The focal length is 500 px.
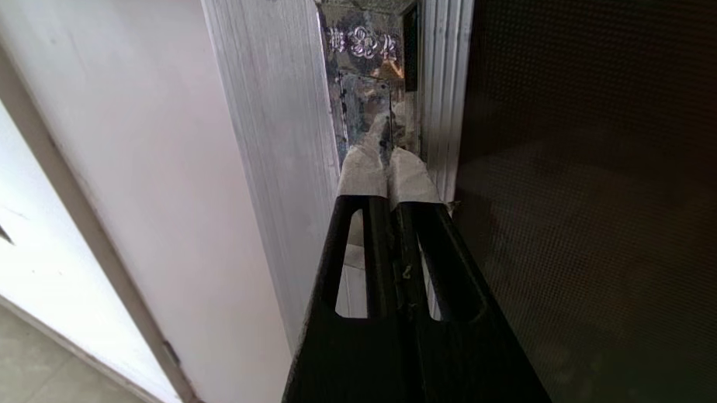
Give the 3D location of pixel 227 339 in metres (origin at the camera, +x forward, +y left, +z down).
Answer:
(0.929, 0.240, 0.254)

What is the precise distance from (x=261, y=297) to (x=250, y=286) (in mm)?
24

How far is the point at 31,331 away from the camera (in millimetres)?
1779

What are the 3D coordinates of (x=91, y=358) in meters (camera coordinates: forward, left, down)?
(1.601, 0.855, 0.504)

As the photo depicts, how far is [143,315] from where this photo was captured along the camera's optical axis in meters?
1.11

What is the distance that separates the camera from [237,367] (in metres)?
1.01

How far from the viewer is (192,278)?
0.82 metres

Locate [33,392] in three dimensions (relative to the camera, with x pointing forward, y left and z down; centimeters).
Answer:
(161.9, 105.8, 62.3)

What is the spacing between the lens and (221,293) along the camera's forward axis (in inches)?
31.18

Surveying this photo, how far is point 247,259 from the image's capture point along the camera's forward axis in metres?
0.67

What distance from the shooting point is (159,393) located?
1.42 metres

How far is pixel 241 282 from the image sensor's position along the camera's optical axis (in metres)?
0.73

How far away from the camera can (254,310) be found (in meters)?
0.78
